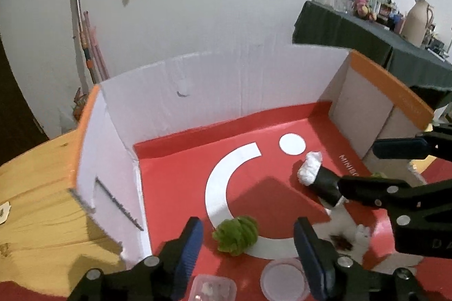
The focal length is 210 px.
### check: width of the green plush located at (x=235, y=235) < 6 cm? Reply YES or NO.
YES

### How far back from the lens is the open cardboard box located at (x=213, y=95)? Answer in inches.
7.8 in

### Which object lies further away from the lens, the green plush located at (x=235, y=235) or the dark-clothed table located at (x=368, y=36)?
The dark-clothed table

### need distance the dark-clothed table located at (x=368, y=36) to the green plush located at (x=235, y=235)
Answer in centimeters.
89.7 cm

